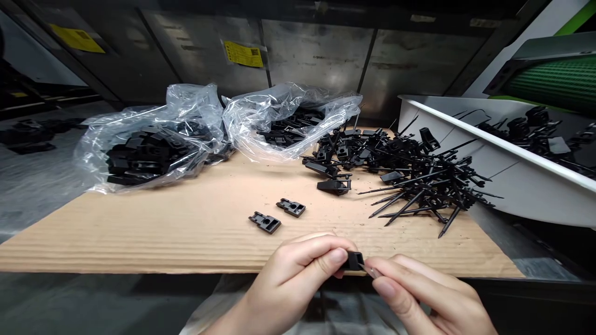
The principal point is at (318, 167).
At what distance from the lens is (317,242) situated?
120 millimetres

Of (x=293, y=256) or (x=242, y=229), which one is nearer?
(x=293, y=256)

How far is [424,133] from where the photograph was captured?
0.26 metres

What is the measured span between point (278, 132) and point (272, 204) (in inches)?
9.35

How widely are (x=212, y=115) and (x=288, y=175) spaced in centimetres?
21.6

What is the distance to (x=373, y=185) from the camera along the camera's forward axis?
255 mm

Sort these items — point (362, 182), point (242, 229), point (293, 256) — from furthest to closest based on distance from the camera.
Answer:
1. point (362, 182)
2. point (242, 229)
3. point (293, 256)

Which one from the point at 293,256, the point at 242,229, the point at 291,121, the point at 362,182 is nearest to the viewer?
the point at 293,256

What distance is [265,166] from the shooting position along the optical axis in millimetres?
281

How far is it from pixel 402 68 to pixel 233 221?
23.17 inches

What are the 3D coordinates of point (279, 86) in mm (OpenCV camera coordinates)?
(-84, -231, 320)

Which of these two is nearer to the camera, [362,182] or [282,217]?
[282,217]

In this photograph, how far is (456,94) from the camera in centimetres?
44.5

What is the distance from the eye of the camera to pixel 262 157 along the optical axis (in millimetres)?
239

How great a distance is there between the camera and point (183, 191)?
0.22 m

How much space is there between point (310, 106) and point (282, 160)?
285 millimetres

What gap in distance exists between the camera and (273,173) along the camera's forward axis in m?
0.27

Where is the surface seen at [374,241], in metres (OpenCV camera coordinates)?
(0.068, 0.120, 0.180)

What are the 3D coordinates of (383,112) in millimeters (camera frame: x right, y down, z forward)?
(236, -264, 541)

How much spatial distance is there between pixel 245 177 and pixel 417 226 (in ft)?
0.90

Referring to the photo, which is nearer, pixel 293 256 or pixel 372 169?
pixel 293 256

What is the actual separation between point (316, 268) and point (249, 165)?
0.783 ft

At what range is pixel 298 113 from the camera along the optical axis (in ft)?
1.33
